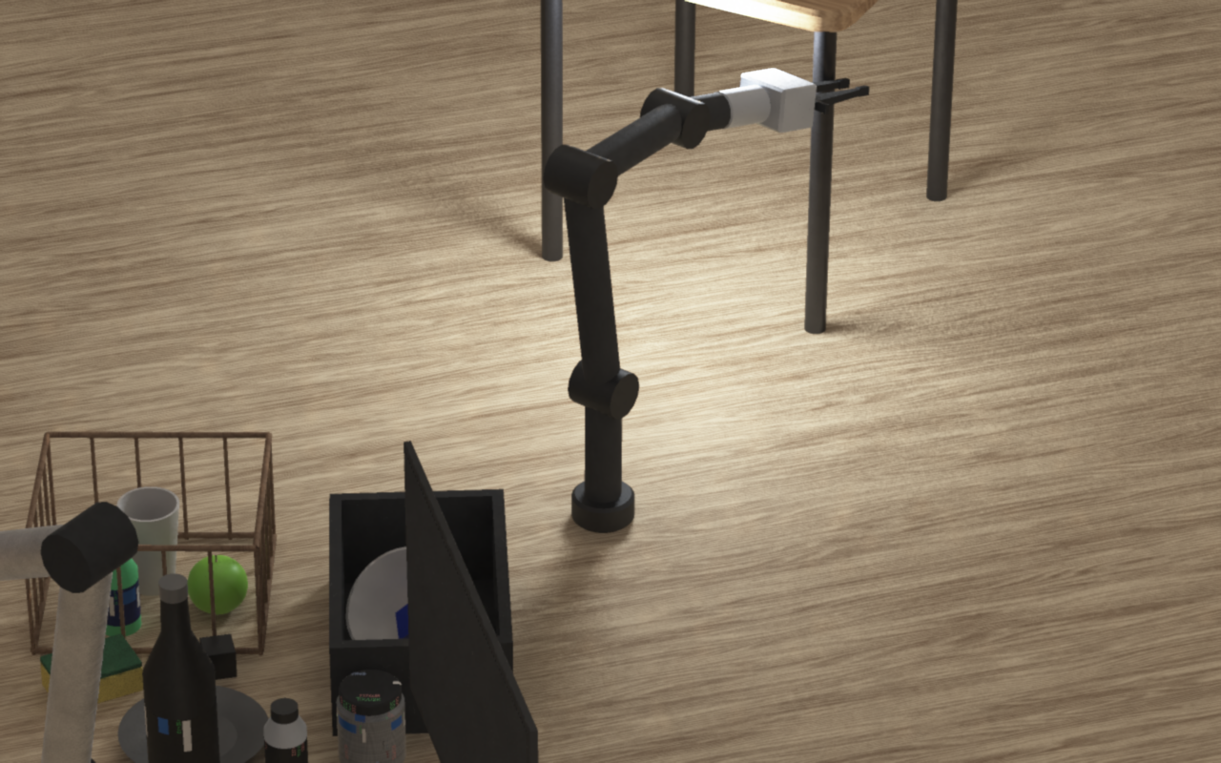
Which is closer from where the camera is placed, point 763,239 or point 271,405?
point 271,405

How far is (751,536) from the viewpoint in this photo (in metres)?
4.978

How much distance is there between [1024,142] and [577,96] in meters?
0.625

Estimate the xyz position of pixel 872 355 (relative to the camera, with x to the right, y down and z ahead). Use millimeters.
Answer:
(330, -33, 5318)

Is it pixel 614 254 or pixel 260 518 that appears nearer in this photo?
pixel 260 518

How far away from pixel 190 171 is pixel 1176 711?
169.7 cm

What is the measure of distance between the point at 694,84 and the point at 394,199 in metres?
0.521

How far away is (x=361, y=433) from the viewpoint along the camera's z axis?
5161mm

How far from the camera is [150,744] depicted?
4.464 m

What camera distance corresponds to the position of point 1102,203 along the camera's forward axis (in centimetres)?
564.1

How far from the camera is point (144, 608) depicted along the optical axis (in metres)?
4.851

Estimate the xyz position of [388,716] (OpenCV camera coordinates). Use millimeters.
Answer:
(-239, 362, 4548)

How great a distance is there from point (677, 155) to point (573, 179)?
3.496 feet

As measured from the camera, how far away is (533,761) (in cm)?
392.4

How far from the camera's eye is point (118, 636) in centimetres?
473.8

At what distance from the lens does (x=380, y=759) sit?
4.571 metres
